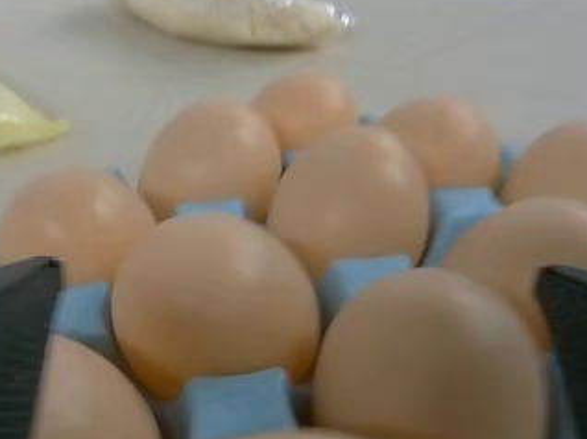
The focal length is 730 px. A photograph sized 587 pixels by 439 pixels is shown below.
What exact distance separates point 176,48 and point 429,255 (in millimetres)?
320

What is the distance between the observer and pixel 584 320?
0.304 feet

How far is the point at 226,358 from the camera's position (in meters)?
0.142

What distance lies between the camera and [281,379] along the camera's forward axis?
0.465 ft

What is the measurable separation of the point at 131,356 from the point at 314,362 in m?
0.038

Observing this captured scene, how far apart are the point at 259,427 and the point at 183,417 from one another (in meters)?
0.018

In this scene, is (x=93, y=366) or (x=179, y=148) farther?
(x=179, y=148)

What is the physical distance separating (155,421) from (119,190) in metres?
0.072

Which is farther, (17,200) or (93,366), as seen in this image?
(17,200)

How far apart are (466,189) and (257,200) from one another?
62 mm

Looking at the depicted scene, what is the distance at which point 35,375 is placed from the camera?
0.288 ft

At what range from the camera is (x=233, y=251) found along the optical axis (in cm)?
15.1

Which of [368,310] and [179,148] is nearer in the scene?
[368,310]

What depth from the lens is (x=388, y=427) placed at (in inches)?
4.94

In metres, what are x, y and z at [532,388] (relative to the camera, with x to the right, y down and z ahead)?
(0.041, 0.029, 0.126)

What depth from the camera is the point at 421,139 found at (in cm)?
22.4

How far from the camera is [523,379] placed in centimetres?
12.5

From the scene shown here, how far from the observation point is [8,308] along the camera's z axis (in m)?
0.079

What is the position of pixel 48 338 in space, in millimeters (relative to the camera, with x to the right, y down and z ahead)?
(-32, 16, 93)

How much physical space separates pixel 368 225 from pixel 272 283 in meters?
0.045

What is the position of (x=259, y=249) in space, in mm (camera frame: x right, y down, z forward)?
(-7, 7, 155)
